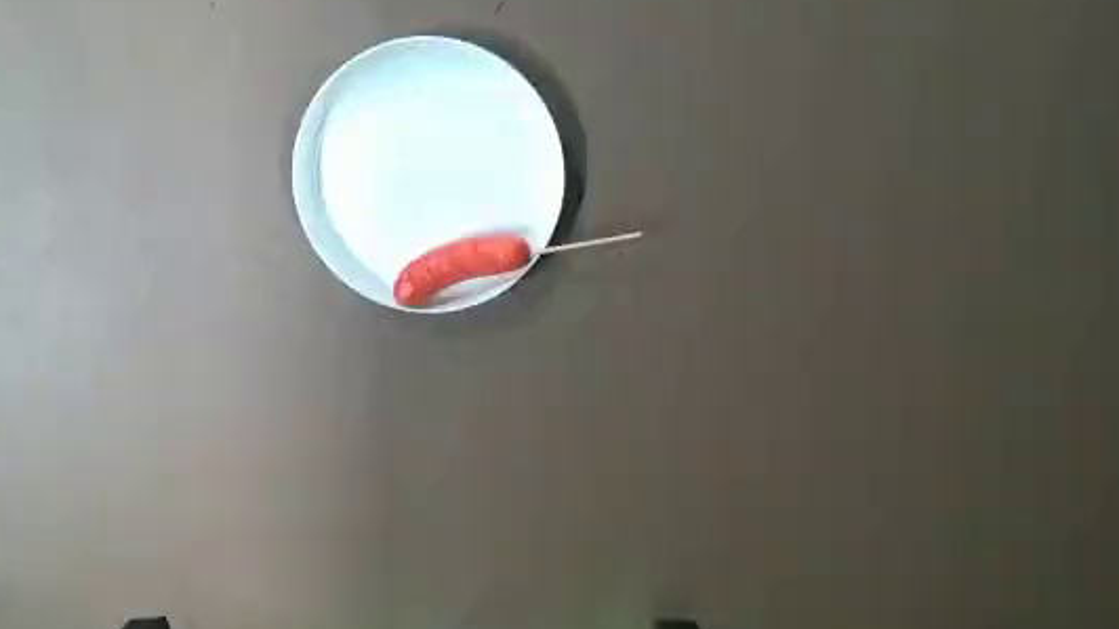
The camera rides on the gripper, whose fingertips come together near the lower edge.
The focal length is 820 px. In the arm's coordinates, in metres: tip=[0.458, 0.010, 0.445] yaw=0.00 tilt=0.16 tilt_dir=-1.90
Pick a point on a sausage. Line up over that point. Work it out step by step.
Sausage: pixel (461, 268)
Where the gripper would land: (483, 264)
Offset right in the image ≈ -0.015 m
Offset up in the image ≈ -0.002 m
Image right, in the arm's axes = (cos(yaw), sin(yaw)) = (cos(0.00), sin(0.00)) = (1.000, 0.000)
Image up, in the arm's axes = (-sin(yaw), cos(yaw)) = (0.000, 1.000)
Move = offset right × image right + offset up × image up = -0.015 × (1.000, 0.000) + (-0.002) × (0.000, 1.000) = (-0.015, -0.002) m
New position = tip + move = (0.458, 0.010) + (-0.015, -0.002) = (0.443, 0.008) m
Length of the move = √((-0.015)² + (-0.002)²) = 0.015 m
Lined up before moving (within 0.02 m)? 0.015 < 0.02, so yes
